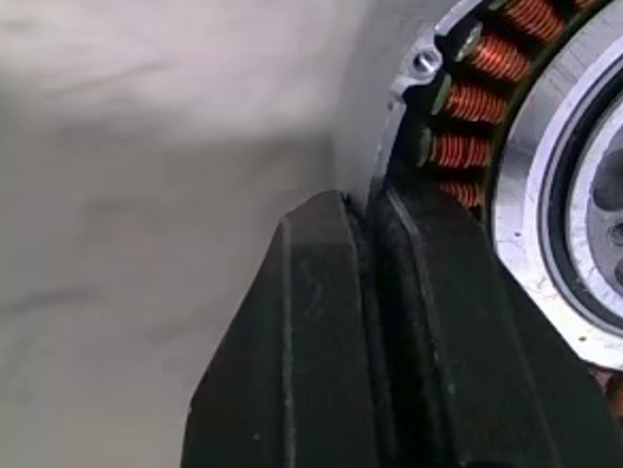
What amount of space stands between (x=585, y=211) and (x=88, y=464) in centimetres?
8.0

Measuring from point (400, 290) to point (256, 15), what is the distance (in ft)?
0.147

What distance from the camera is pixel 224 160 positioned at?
0.110m

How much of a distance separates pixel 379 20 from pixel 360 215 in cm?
2.8

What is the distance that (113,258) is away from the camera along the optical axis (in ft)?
0.371

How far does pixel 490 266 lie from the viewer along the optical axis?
0.075 metres

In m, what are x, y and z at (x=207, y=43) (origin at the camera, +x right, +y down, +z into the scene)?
(-0.013, -0.024, 0.104)

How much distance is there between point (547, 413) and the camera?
0.063m

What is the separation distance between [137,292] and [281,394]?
0.056 metres

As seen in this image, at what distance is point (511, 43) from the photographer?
0.089 metres

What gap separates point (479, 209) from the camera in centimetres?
9.8

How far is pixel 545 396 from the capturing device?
0.065m

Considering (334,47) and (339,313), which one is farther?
(334,47)

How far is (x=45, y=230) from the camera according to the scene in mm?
110

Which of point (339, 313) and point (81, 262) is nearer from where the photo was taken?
point (339, 313)

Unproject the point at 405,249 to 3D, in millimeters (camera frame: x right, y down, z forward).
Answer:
(9, 1, 79)

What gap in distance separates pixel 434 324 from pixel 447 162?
0.030 m

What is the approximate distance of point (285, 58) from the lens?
107 mm

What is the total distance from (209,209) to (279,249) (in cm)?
3.8

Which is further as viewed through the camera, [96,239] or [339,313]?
[96,239]

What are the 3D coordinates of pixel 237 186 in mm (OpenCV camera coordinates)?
(-10, -6, 112)
